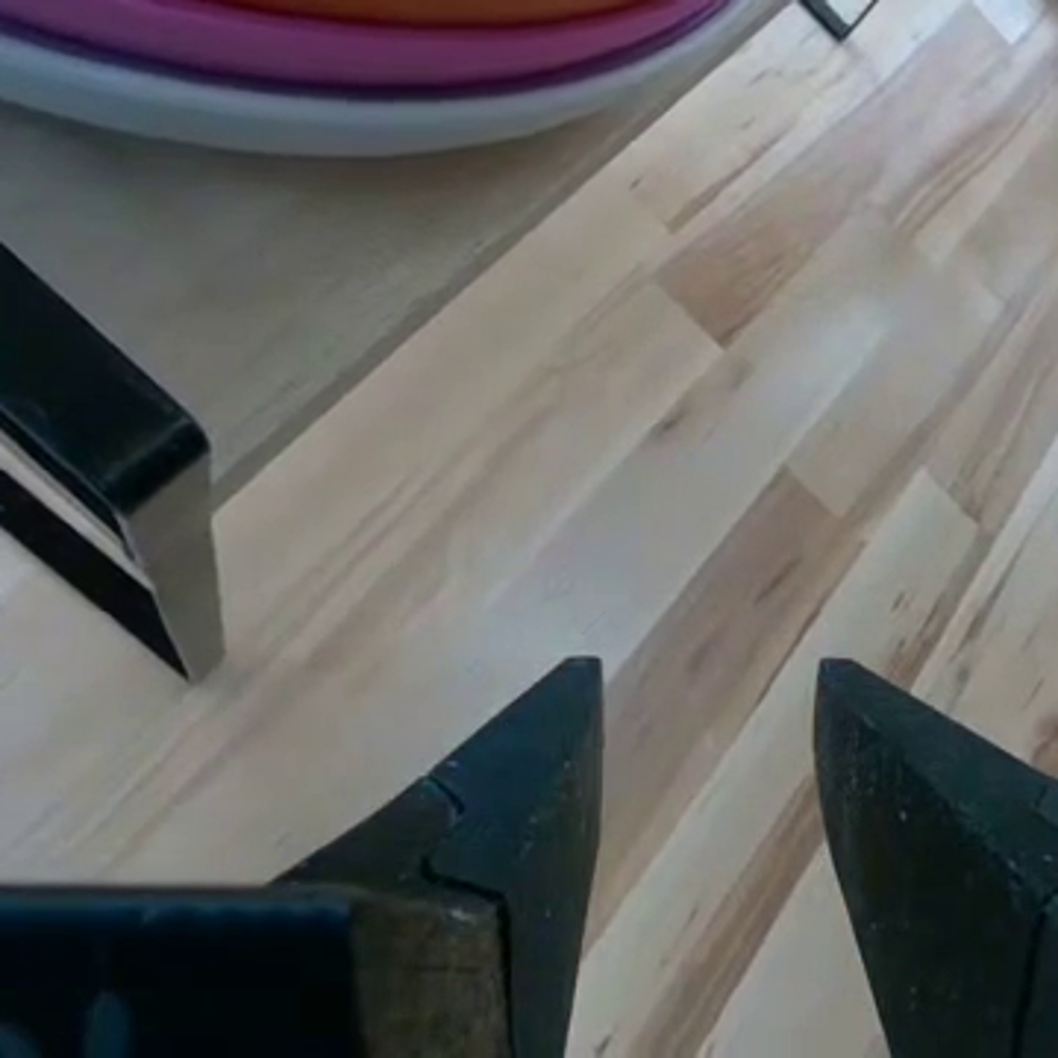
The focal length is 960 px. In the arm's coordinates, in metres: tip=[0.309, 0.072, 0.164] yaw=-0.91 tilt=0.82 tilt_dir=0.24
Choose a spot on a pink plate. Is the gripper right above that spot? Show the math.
Pink plate: pixel (371, 45)
Spot straight below the gripper: (414, 828)
Offset right in the image ≈ -0.049 m
Offset up in the image ≈ 0.069 m
Image right, in the arm's axes = (cos(yaw), sin(yaw)) = (cos(-0.91), sin(-0.91)) = (0.614, -0.790)
Image up, in the arm's axes = (-sin(yaw), cos(yaw)) = (0.790, 0.614)
Move = offset right × image right + offset up × image up = -0.049 × (0.614, -0.790) + 0.069 × (0.790, 0.614) = (0.024, 0.081) m
New position = tip + move = (0.309, 0.072) + (0.024, 0.081) = (0.333, 0.153) m
Length of the move = √(0.024² + 0.081²) = 0.084 m
Lined up (within 0.02 m)? 0.084 ≥ 0.02, so no
